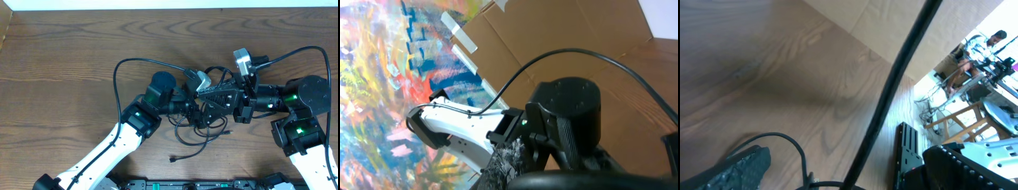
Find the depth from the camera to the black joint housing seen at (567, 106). Roughly 155 millimetres.
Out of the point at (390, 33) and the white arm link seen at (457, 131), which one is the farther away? The point at (390, 33).
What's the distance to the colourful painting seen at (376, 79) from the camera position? Roughly 929 millimetres.
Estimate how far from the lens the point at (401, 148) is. Roughly 1111 millimetres.
